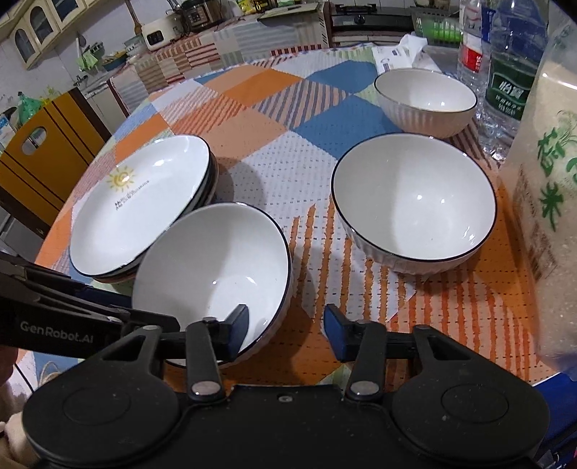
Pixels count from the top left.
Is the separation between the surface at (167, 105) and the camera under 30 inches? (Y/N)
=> Y
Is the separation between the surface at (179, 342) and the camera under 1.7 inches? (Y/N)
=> N
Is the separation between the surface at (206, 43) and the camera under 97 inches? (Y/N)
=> Y
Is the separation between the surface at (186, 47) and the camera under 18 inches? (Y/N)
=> N
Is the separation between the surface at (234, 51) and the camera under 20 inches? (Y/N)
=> N
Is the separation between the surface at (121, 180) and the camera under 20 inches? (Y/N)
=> Y
